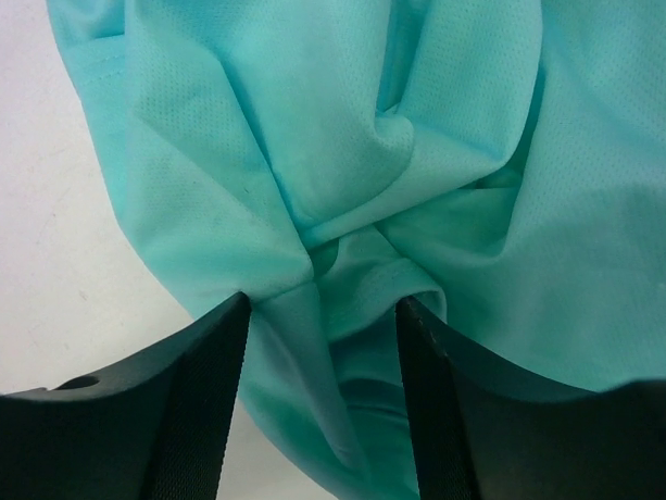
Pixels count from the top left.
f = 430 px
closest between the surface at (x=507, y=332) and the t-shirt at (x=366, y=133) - the t-shirt at (x=366, y=133)
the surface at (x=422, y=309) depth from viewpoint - 131 mm
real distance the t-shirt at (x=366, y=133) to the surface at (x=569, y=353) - 102 mm
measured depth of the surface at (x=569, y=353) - 141 mm
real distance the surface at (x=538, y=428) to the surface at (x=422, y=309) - 80 mm
